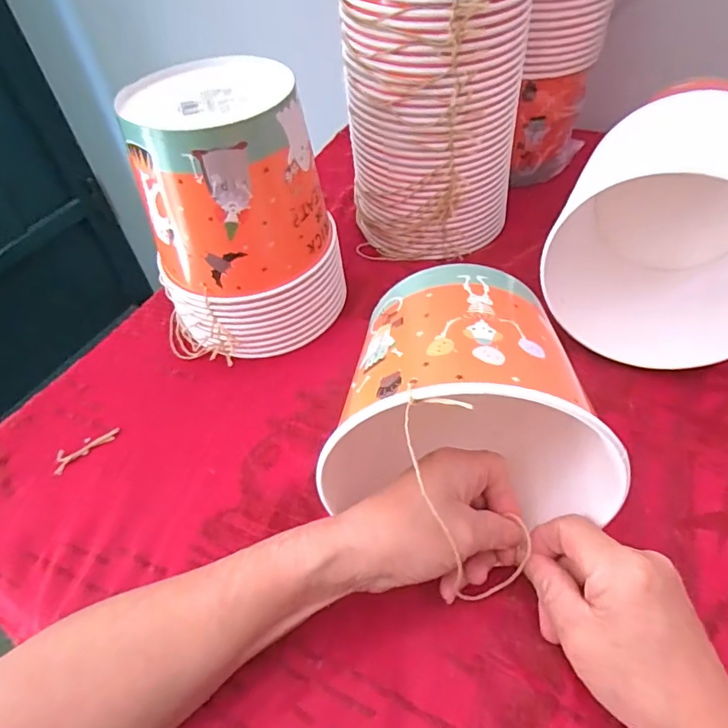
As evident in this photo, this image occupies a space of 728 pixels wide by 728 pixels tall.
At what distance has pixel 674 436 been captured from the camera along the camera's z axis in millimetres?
376

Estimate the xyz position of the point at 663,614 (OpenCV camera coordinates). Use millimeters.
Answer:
(141, 118, 237)

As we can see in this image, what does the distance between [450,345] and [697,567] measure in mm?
222

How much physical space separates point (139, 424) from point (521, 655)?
0.335 metres

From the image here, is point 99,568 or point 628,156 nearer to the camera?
point 99,568

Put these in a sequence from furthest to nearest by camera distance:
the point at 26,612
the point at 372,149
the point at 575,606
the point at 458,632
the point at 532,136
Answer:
the point at 532,136, the point at 372,149, the point at 26,612, the point at 458,632, the point at 575,606

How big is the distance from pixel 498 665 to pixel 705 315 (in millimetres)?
314

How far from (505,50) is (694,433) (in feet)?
1.129

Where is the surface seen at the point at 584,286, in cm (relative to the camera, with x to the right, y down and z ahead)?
(20.0, -7.0, 45.8)

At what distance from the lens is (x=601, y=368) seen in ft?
1.351

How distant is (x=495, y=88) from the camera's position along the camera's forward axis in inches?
17.33

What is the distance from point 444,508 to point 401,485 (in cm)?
2.8

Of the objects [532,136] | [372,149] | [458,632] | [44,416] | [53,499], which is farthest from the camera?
[532,136]

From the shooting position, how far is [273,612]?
268mm

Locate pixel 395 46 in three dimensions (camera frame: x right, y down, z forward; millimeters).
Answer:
(25, -251, 398)

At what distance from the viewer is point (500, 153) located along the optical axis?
0.506 m

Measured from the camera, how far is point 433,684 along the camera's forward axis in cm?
28.6

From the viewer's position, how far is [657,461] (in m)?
0.362

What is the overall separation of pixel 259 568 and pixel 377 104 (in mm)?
384

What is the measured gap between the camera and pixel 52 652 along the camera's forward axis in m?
0.259

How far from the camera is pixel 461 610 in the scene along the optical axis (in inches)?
12.21

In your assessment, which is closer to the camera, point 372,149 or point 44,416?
point 44,416

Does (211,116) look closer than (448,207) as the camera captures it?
Yes
